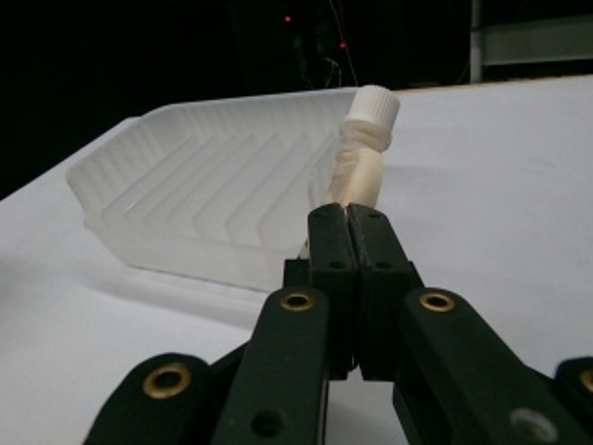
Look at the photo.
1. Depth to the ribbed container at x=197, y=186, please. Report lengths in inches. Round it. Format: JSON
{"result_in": 12}
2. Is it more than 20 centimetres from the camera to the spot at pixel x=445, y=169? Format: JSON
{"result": true}
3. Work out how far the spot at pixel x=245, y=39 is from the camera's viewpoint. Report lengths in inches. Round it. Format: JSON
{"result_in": 63}
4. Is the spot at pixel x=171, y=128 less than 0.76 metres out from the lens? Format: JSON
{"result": true}
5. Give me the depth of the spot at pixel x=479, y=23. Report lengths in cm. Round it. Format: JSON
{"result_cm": 152}
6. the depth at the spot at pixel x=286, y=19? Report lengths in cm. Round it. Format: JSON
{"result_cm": 183}
